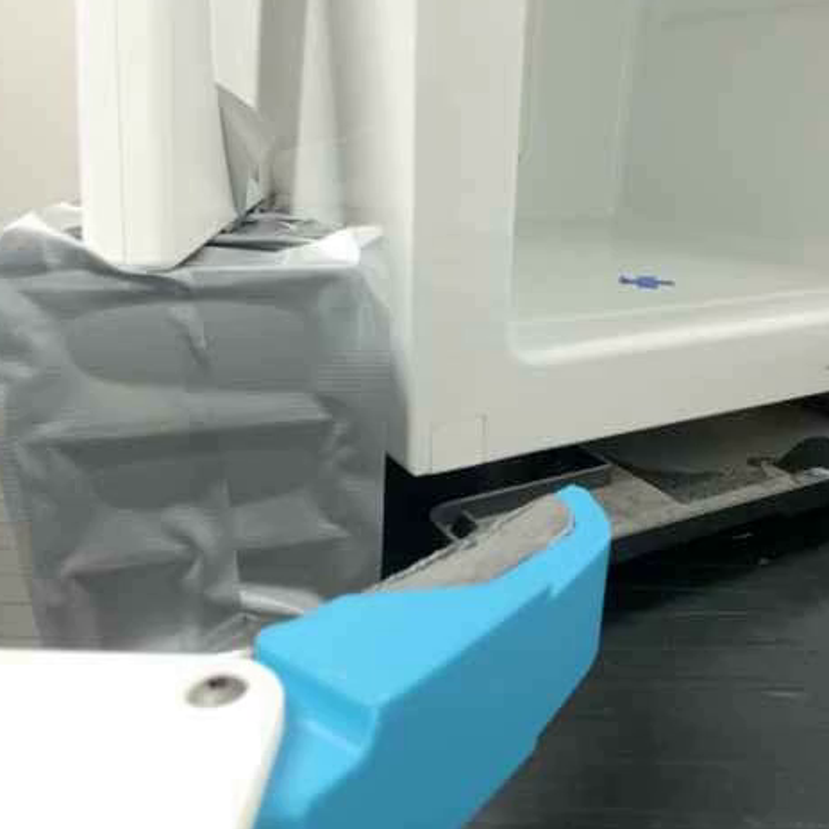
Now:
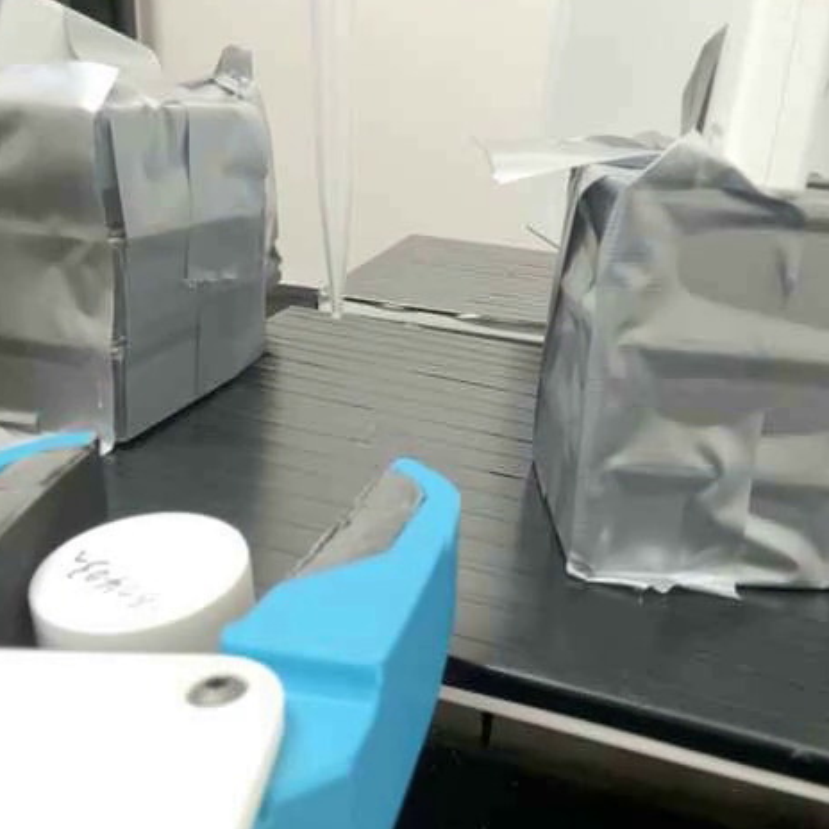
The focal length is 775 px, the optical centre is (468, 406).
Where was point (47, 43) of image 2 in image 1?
out of view
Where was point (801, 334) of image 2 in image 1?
[233, 401]
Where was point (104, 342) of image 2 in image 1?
out of view
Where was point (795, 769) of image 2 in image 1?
out of view
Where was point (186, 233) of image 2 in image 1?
out of view
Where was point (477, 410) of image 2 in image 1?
hidden
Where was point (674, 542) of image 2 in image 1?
[172, 631]
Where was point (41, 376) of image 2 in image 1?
out of view
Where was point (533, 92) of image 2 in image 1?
hidden
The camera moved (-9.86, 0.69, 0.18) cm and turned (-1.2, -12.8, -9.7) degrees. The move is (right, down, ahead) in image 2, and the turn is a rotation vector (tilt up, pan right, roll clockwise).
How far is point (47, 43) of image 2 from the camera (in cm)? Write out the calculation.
Match in image 1: out of view, so can't triangulate
Depth by eye: about 28.8 cm
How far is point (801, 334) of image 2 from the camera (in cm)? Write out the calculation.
Match in image 1: (233, 401)
Lens distortion: small
Corrected for the turn = (233, 401) rotated by (1.2, 12.8, 9.7) degrees = (417, 362)
Disparity in x = 417 - 801 = -384 px
Pixels from centre = 417 - 468 = -51 px
Depth = (focal length * move right - pixels from centre * move ahead) / disparity = (775 * (-9.86) - (-51) * 0.18) / (-384) = (-7641.5 - (-9.18)) / (-384) = -7632.32 / (-384) = 19.9 cm
